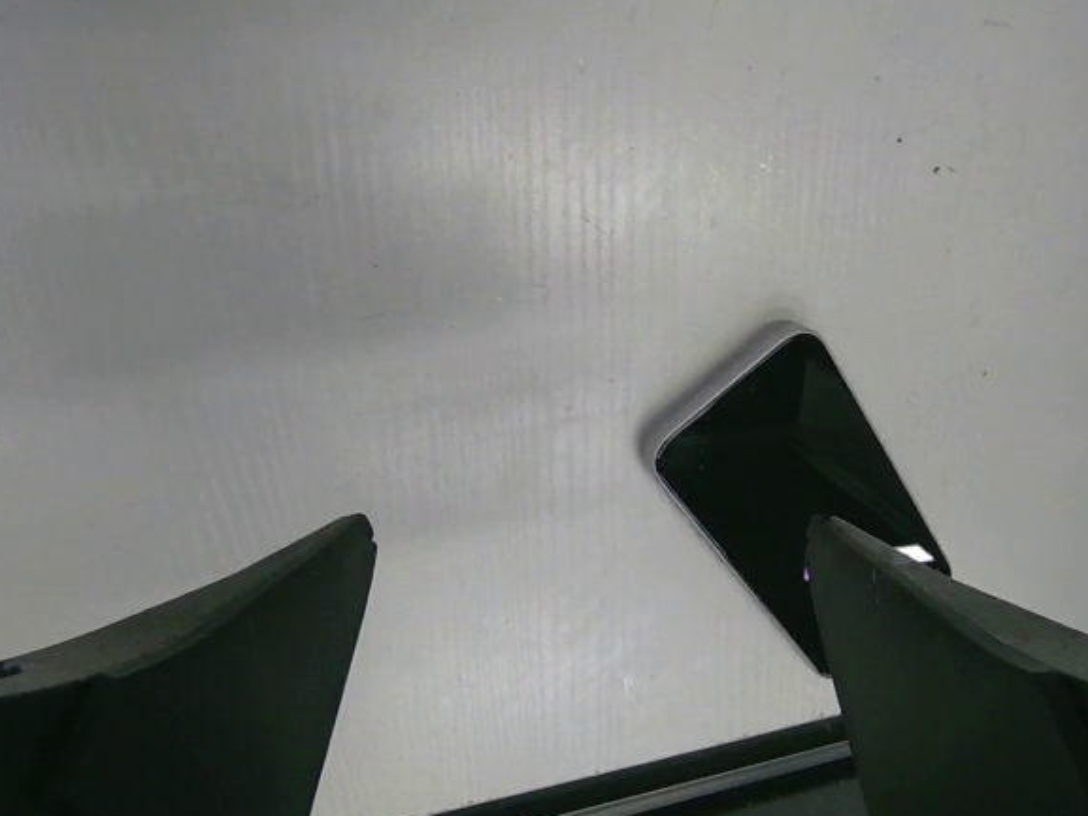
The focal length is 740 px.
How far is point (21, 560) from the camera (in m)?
0.197
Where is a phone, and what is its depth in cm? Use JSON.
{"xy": [791, 479], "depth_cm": 25.8}
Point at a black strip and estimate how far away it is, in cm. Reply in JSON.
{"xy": [611, 811], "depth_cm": 29.7}
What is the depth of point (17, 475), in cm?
18.9
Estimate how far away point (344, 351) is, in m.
0.203
